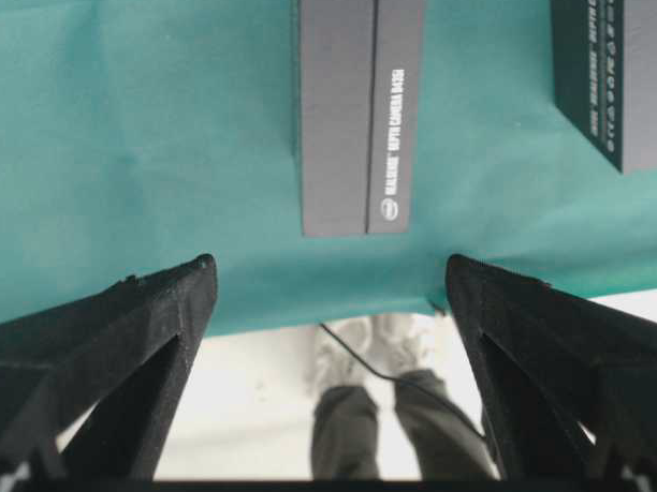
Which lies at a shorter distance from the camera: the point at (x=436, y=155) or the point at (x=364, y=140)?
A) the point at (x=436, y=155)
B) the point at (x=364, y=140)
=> B)
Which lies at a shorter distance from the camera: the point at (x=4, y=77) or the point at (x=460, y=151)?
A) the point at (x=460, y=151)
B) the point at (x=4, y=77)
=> B)
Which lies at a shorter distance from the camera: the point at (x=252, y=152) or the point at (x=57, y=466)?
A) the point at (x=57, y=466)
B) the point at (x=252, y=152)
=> A)
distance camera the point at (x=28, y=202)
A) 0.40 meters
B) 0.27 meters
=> A)
